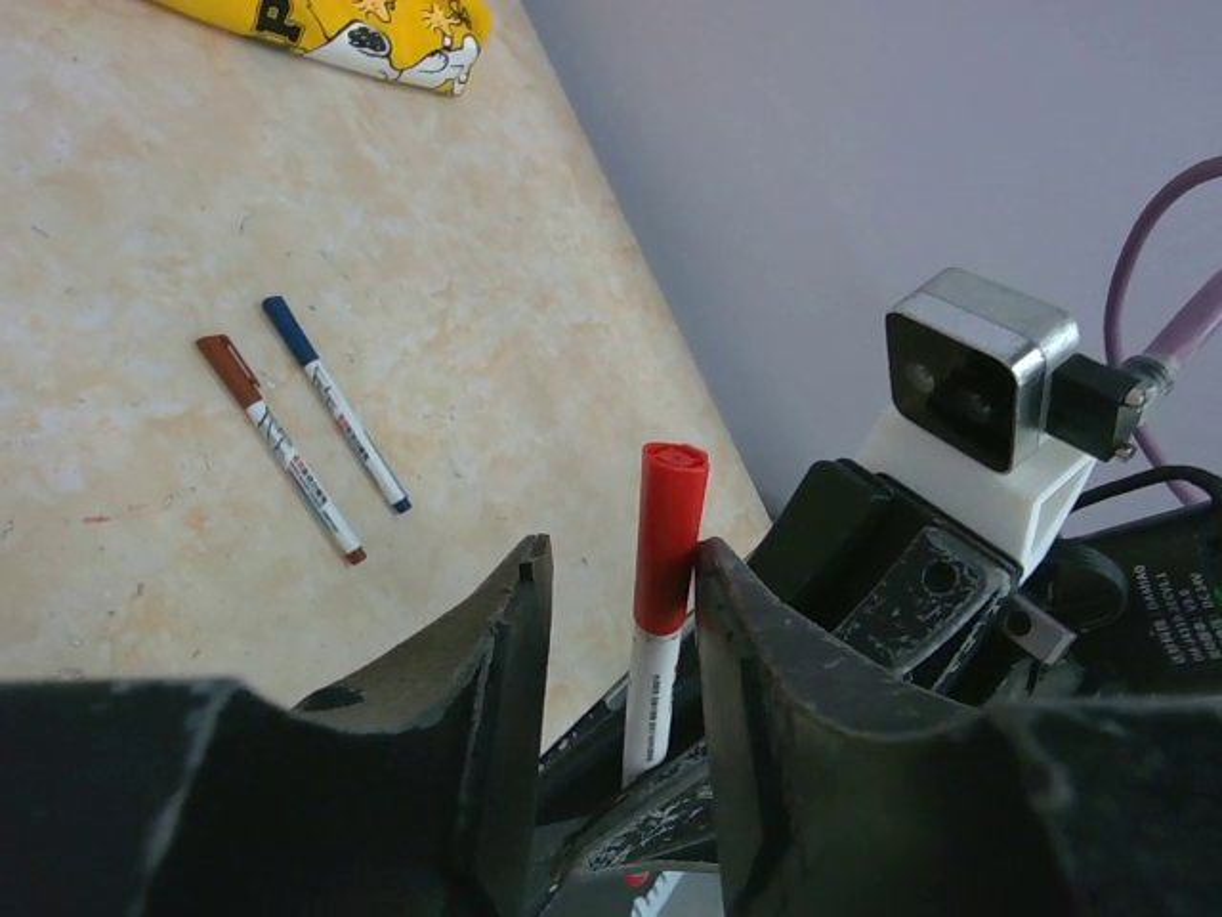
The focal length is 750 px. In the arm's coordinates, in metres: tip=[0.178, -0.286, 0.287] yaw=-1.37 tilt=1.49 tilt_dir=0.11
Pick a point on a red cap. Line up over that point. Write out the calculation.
Red cap: pixel (673, 469)
Going straight down, the gripper lands at: (625, 555)
Offset right in the image ≈ -0.014 m, ignoring height (the point only appears right of the landing spot because of the viewpoint)
Offset up in the image ≈ 0.004 m
Image right, in the arm's axes = (cos(yaw), sin(yaw)) = (cos(-1.37), sin(-1.37)) = (0.199, -0.980)
Image up, in the arm's axes = (-sin(yaw), cos(yaw)) = (0.980, 0.199)
Move = offset right * image right + offset up * image up = -0.014 * (0.199, -0.980) + 0.004 * (0.980, 0.199) = (0.001, 0.015) m
Target = tip + move = (0.178, -0.286) + (0.001, 0.015) = (0.179, -0.271) m
Length of the move = sqrt(0.001^2 + 0.015^2) = 0.015 m
Lined up to begin with (within 0.02 m)? 0.015 < 0.02, so yes
